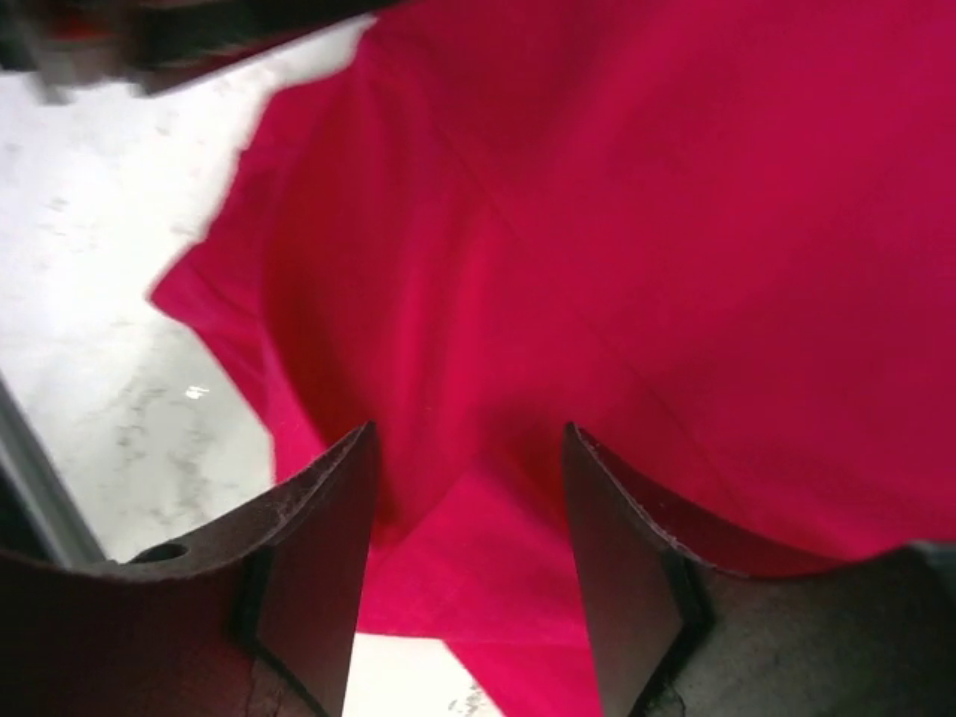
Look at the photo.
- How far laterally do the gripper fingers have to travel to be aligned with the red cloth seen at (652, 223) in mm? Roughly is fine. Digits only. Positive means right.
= +50
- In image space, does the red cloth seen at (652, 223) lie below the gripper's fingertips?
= nope
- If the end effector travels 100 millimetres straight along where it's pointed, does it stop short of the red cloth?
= nope
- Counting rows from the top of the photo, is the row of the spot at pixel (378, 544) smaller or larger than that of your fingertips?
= larger
